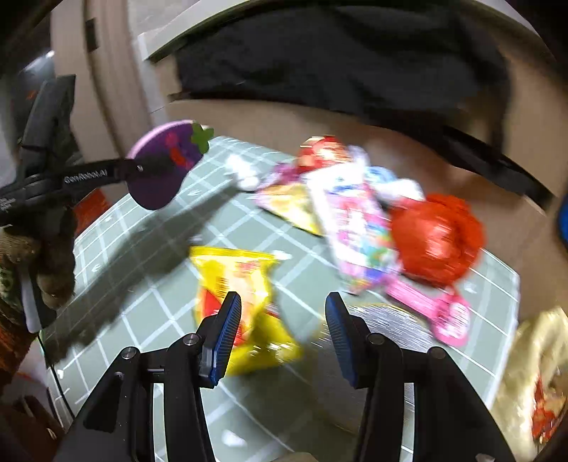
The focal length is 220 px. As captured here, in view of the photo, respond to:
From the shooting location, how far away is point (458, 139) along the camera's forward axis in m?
0.150

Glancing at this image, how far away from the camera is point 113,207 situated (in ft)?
1.046

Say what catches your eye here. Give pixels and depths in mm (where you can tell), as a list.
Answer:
- crumpled red bag [437,238]: 150 mm
- gold bag [533,373]
- yellow wrapper [291,203]: 254 mm
- yellow snack bag [241,295]
- black cloth [337,53]

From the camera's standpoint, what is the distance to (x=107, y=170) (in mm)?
109

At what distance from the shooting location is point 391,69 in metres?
0.158

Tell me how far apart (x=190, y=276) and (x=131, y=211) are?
199 mm

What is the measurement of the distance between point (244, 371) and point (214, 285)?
76mm

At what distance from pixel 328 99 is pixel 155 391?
33.4 cm

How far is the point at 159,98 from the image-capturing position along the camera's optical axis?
1.726 ft

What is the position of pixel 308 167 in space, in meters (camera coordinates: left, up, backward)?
(-0.027, 0.077, -0.222)

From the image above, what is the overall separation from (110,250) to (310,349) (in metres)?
0.296

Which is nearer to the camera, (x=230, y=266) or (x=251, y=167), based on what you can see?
(x=230, y=266)

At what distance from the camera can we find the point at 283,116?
318 millimetres

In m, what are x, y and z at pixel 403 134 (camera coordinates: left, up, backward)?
(-0.145, 0.127, -0.211)

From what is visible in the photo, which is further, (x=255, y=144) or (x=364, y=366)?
(x=255, y=144)

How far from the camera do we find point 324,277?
20.1cm

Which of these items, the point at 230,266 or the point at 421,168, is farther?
the point at 421,168

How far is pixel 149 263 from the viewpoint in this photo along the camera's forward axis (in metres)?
0.226
